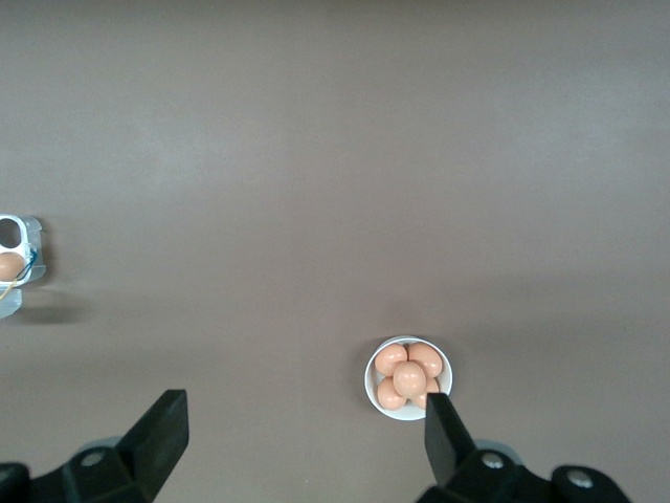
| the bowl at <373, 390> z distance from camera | 0.563 m |
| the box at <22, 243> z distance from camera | 0.552 m |
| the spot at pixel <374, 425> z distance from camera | 0.605 m |
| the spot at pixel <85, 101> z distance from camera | 0.554 m |
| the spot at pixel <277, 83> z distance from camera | 0.542 m |
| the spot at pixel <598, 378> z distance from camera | 0.583 m |
